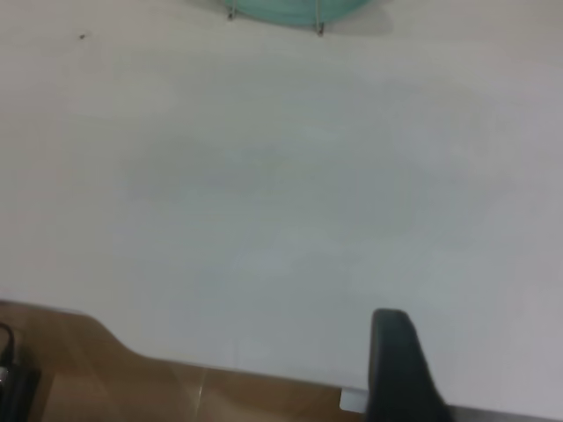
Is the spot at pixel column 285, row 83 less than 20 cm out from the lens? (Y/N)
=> N
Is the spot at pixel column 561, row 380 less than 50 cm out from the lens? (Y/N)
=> Y
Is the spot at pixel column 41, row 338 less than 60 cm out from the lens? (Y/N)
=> Y
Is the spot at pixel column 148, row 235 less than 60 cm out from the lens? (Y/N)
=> Y
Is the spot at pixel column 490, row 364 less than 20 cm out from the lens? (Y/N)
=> N
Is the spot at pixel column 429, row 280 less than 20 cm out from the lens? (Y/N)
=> N
